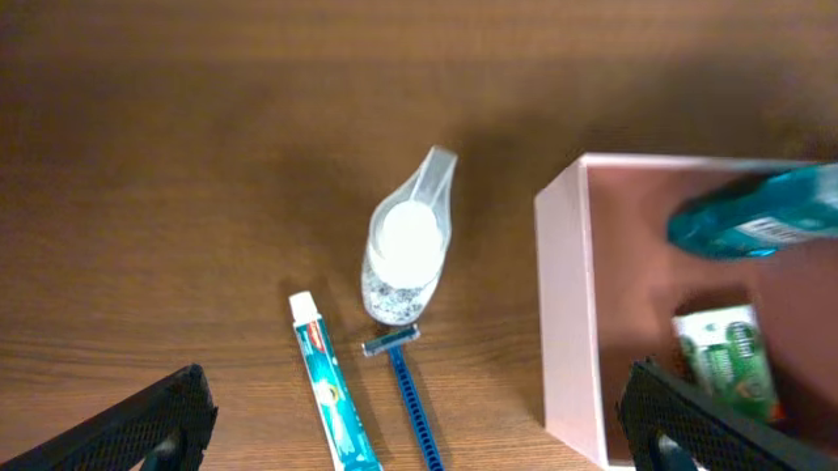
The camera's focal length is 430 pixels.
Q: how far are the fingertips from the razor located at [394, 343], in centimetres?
Approximately 24 cm
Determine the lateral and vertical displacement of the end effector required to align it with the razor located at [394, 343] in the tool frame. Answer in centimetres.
2 cm left, 14 cm down
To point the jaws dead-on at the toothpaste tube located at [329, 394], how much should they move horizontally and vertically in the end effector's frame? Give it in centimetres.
7 cm left, 17 cm down
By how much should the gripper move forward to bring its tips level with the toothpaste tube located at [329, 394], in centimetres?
Approximately 16 cm
